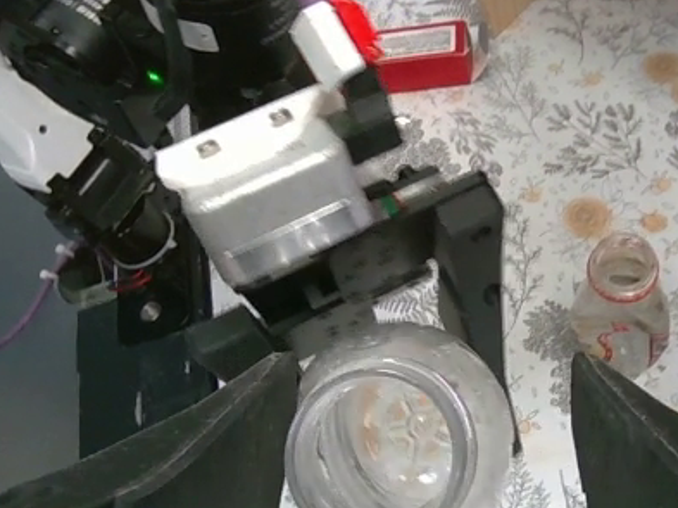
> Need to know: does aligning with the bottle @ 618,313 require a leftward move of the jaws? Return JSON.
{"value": false}
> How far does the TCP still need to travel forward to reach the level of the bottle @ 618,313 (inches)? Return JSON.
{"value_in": 6.8}
